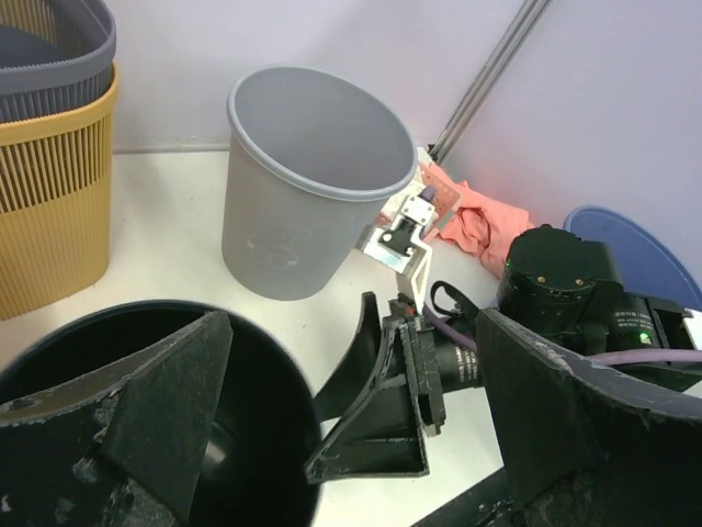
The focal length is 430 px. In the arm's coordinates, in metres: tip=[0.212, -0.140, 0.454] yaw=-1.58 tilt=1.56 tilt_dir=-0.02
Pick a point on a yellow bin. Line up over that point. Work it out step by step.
Yellow bin: at (55, 156)
Going straight down, the gripper lands at: (213, 518)
Offset right in the picture ≈ -0.208 m
Offset up in the picture ≈ 0.230 m
Picture right, in the arm's axes = (cos(yaw), sin(yaw)) = (cos(-1.58), sin(-1.58)) = (-0.009, -1.000)
Picture up, in the arm's axes = (-sin(yaw), cos(yaw)) = (1.000, -0.009)
Move = offset right × picture right + offset up × picture up = -0.208 × (-0.009, -1.000) + 0.230 × (1.000, -0.009) = (0.232, 0.206) m
New position = tip + move = (0.212, -0.140) + (0.232, 0.206) = (0.444, 0.066) m
Distance to move = √(0.232² + 0.206²) = 0.310 m
Lined up before the move (within 0.02 m)? 0.310 ≥ 0.02, so no
